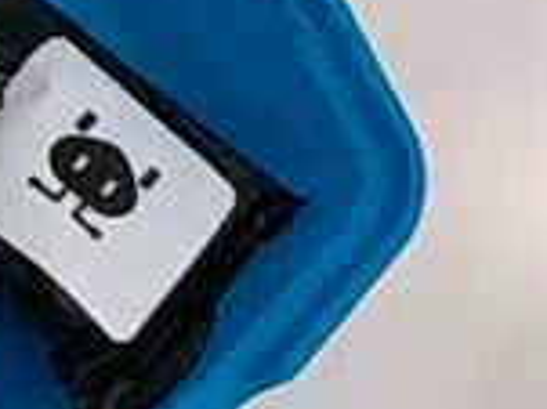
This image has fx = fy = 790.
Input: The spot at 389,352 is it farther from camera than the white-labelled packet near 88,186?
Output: Yes
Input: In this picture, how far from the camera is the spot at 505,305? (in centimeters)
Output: 36.1 centimeters
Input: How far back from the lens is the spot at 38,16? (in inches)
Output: 7.9 inches
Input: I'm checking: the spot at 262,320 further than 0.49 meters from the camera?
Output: No
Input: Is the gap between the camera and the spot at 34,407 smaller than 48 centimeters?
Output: Yes
